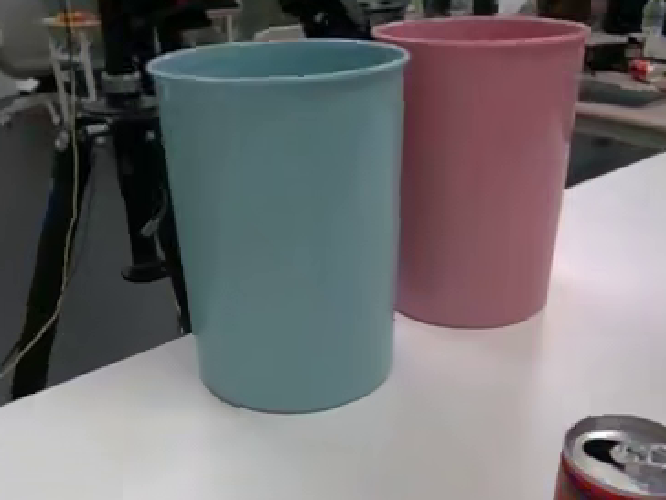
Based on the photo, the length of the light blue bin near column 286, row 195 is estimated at 0.27 metres.
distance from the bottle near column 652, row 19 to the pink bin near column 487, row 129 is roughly 2.21 metres
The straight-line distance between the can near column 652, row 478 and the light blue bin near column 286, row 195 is 0.24 metres.
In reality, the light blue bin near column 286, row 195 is 0.14 metres wide.
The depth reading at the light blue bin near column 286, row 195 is 0.41 metres.
